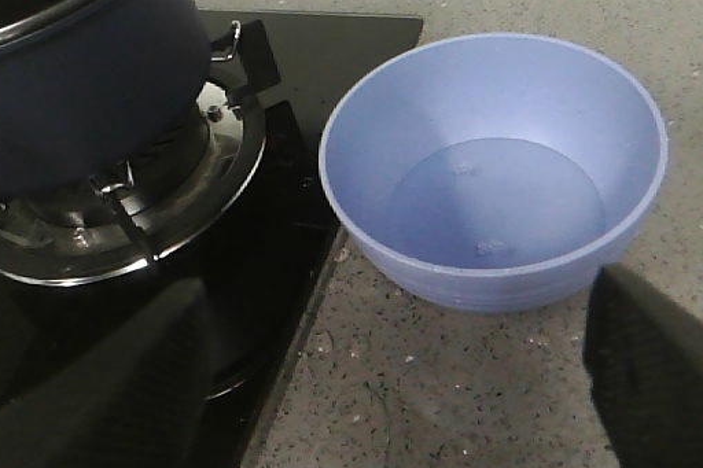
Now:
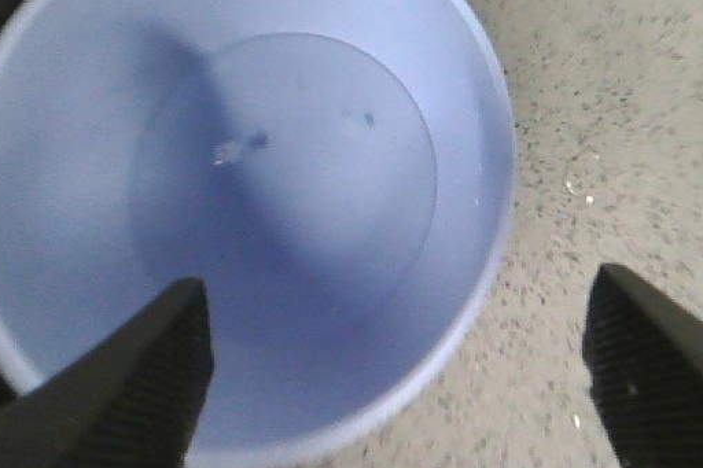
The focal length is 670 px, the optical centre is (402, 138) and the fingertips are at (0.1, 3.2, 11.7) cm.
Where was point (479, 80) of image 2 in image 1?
[645, 138]
